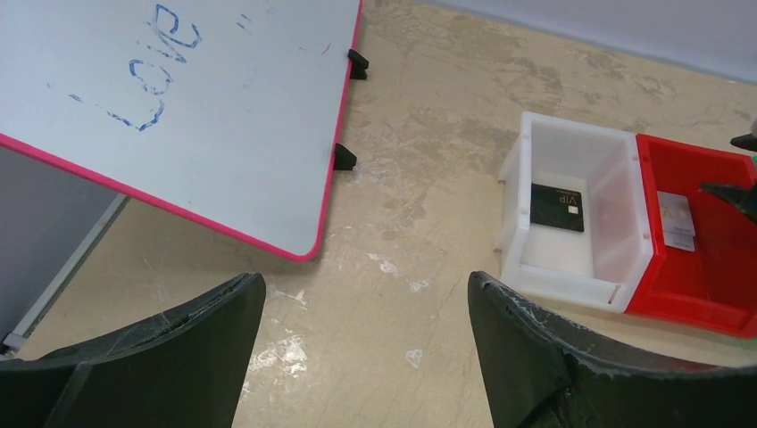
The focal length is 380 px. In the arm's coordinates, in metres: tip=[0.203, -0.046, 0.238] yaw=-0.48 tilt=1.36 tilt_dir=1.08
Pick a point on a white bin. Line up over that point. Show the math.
White bin: pixel (594, 260)
Going straight down, the gripper lands at: (358, 371)
Gap right in the image ≈ 0.247 m
Gap up in the image ≈ 0.110 m
Image right, in the arm's axes = (cos(yaw), sin(yaw)) = (cos(-0.48), sin(-0.48)) = (0.887, -0.462)
Image up, in the arm's axes = (-sin(yaw), cos(yaw)) = (0.462, 0.887)
Move = gap right × image right + gap up × image up = 0.247 × (0.887, -0.462) + 0.110 × (0.462, 0.887) = (0.270, -0.017) m
Goal = tip + move = (0.203, -0.046) + (0.270, -0.017) = (0.473, -0.063) m
Distance to move = √(0.270² + (-0.017)²) = 0.271 m
Lined up before the move (within 0.02 m)? 0.271 ≥ 0.02, so no
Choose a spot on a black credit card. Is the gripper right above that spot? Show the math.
Black credit card: pixel (555, 202)
Going straight down, the gripper lands at: (358, 371)
Gap right in the image ≈ 0.220 m
Gap up in the image ≈ 0.182 m
Image right, in the arm's axes = (cos(yaw), sin(yaw)) = (cos(-0.48), sin(-0.48)) = (0.887, -0.462)
Image up, in the arm's axes = (-sin(yaw), cos(yaw)) = (0.462, 0.887)
Move = gap right × image right + gap up × image up = 0.220 × (0.887, -0.462) + 0.182 × (0.462, 0.887) = (0.279, 0.060) m
Goal = tip + move = (0.203, -0.046) + (0.279, 0.060) = (0.482, 0.014) m
Distance to move = √(0.279² + 0.060²) = 0.285 m
Lined up (within 0.02 m)? 0.285 ≥ 0.02, so no
